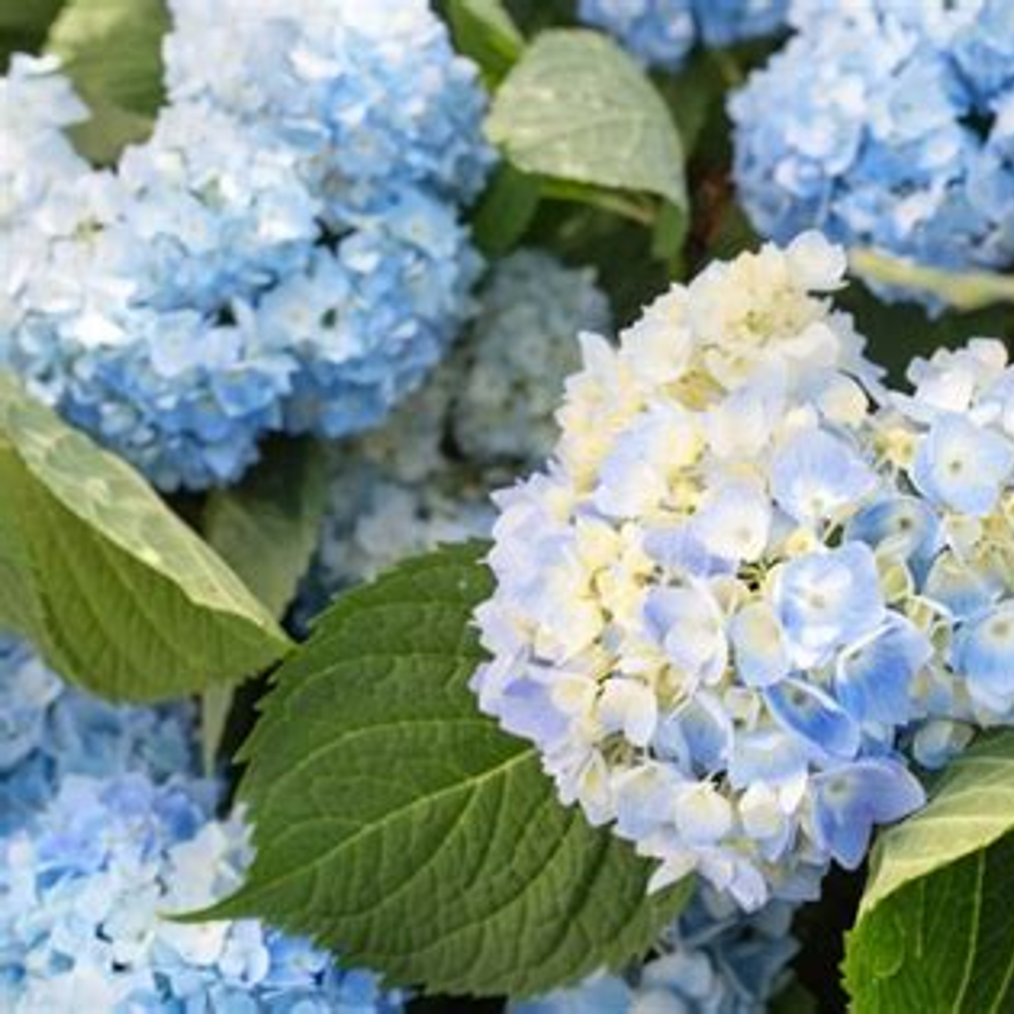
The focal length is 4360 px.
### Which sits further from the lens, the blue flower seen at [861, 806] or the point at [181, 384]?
The point at [181, 384].

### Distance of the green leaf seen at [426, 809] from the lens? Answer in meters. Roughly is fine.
About 1.15 meters.

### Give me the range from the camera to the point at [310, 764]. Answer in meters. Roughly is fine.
About 1.16 meters.

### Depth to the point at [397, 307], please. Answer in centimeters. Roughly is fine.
About 132 centimeters.

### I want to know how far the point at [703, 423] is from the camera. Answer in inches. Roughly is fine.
About 42 inches.

